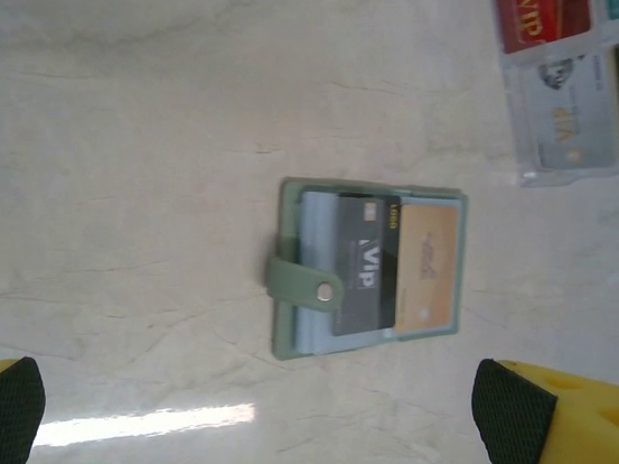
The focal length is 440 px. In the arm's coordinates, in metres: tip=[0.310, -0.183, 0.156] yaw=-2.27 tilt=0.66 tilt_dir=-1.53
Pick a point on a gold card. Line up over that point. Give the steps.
Gold card: at (429, 226)
Going straight down, the gripper lands at: (114, 285)
Error right in the picture ≈ 0.208 m
Error up in the picture ≈ 0.022 m
Picture right, in the arm's axes = (cos(yaw), sin(yaw)) = (cos(-2.27), sin(-2.27)) = (-0.644, -0.765)
Picture up, in the arm's axes = (-sin(yaw), cos(yaw)) = (0.765, -0.644)
Move = error right · picture right + error up · picture up = 0.208 · (-0.644, -0.765) + 0.022 · (0.765, -0.644) = (-0.117, -0.173) m
Target = tip + move = (0.310, -0.183) + (-0.117, -0.173) = (0.193, -0.356) m
Length of the move = √((-0.117)² + (-0.173)²) = 0.209 m
Lined up already (within 0.02 m)? 0.209 ≥ 0.02, so no
